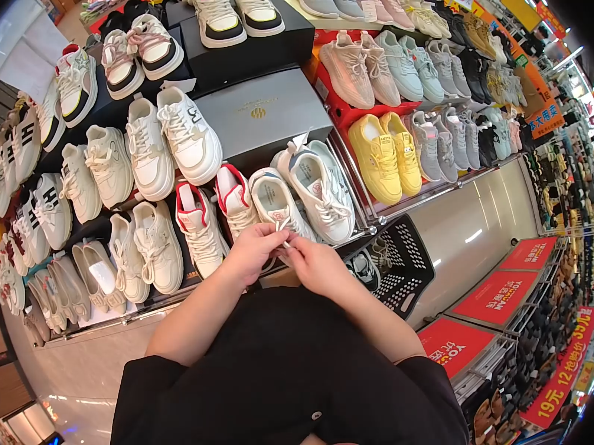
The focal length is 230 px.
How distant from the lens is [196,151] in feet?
1.334

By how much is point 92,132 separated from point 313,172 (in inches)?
21.69

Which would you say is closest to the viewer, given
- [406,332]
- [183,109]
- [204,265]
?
[406,332]

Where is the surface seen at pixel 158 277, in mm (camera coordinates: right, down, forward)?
(-330, 130, 464)

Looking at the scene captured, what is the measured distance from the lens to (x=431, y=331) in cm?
123.2

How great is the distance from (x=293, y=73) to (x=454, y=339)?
60.23 inches

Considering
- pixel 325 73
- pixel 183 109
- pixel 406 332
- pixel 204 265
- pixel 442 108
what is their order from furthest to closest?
pixel 442 108, pixel 325 73, pixel 204 265, pixel 183 109, pixel 406 332

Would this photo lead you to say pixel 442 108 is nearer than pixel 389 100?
No

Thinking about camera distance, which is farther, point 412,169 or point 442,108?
point 442,108

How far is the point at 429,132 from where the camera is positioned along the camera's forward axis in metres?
0.584

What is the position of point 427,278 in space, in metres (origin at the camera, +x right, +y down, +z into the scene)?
(0.664, 0.272, 0.993)

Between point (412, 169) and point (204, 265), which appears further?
point (412, 169)

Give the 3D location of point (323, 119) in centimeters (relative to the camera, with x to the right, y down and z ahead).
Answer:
(6.8, -25.1, 51.6)

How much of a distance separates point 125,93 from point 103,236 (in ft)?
1.339

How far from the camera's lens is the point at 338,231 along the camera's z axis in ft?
1.569

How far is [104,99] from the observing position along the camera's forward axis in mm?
356

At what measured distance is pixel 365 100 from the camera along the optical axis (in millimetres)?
491

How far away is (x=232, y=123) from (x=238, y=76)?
145 millimetres

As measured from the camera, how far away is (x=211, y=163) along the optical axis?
0.428 metres

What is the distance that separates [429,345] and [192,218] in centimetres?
149.8

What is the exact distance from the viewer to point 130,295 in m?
0.457

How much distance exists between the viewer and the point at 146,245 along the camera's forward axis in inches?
17.44

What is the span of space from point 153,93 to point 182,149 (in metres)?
0.194
